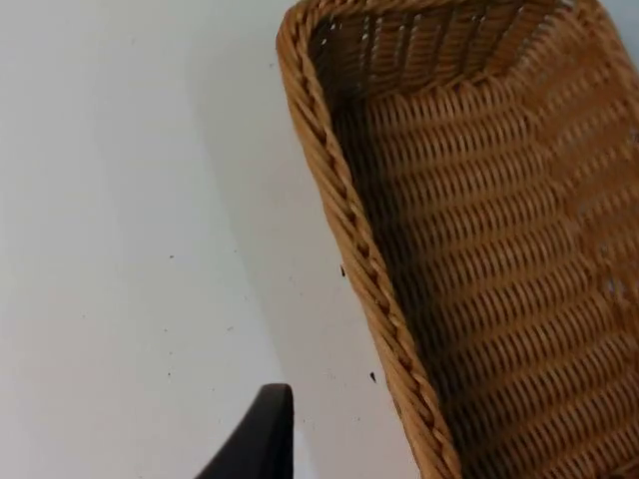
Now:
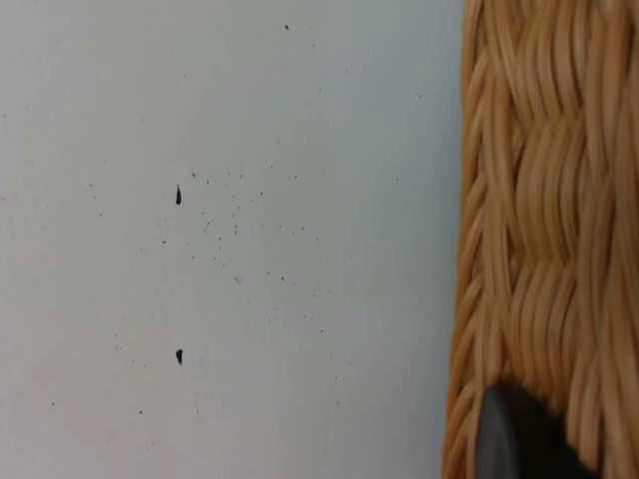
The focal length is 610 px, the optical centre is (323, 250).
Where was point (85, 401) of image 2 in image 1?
[328, 408]
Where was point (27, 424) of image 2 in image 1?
[297, 427]
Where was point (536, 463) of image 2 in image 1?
on the gripper
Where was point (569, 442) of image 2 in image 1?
on the gripper
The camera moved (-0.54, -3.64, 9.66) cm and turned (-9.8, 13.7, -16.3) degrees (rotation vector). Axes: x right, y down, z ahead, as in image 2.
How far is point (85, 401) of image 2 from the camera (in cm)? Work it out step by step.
Same point in image 1: (328, 408)
Lens distortion: small
With the camera's turn undone = (328, 408) rotated by (9.8, -13.7, 16.3) degrees = (153, 279)
Parallax in y = 279 − 401 = -122 px
Pixels from centre = 279 − 250 = 29 px
Depth = (focal length × move down − pixels from centre × move ahead) / parallax = (610 × (-3.64) − 29 × 9.66) / (-122) = (-2220.4 − 280.14) / (-122) = -2500.54 / (-122) = 20.5 cm
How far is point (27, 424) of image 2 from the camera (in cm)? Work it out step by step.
Same point in image 1: (297, 427)
Lens distortion: small
With the camera's turn undone = (297, 427) rotated by (9.8, -13.7, 16.3) degrees = (116, 289)
Parallax in y = 289 − 424 = -135 px
Pixels from centre = 289 − 250 = 39 px
Depth = (focal length × move down − pixels from centre × move ahead) / parallax = (610 × (-3.64) − 39 × 9.66) / (-135) = (-2220.4 − 376.74) / (-135) = -2597.14 / (-135) = 19.2 cm
